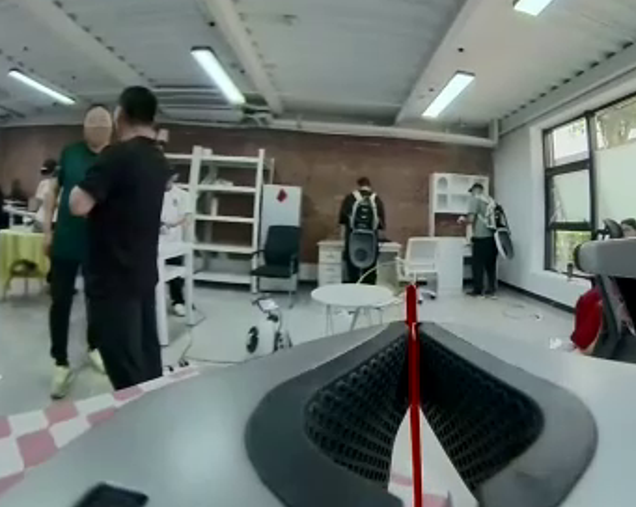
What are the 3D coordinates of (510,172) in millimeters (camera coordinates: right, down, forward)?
(3088, -1238, 3730)

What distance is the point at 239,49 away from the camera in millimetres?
2457

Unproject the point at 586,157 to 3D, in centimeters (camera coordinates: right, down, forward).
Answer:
(338.7, -109.5, 238.4)

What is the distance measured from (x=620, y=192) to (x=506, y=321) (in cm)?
204.5

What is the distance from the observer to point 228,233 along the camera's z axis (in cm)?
463.2

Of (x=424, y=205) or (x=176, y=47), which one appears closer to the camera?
(x=176, y=47)

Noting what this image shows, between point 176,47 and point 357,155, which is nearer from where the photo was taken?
point 176,47

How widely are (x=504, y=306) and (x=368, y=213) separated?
2.210 metres

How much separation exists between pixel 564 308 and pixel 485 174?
2643mm

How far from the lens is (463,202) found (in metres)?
4.160

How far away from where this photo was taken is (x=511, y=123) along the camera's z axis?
345.4 cm

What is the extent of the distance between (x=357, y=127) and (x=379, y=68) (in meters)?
1.347

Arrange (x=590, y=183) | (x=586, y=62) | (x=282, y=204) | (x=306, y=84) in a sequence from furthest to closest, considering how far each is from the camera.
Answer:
(x=282, y=204) → (x=306, y=84) → (x=590, y=183) → (x=586, y=62)

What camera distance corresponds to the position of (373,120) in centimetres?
428.1

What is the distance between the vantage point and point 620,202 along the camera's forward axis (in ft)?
6.430

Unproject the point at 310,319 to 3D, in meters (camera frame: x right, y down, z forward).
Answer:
(-0.093, 0.734, 3.278)

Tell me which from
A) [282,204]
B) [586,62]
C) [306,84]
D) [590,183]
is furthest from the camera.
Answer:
[282,204]

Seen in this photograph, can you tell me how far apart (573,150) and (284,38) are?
399.1 centimetres

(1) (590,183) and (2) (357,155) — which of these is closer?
(1) (590,183)

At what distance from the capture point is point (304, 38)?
238.8 cm

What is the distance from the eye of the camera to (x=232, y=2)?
192.2 centimetres

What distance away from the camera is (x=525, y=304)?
309.5 cm

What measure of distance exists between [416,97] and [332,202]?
2095mm
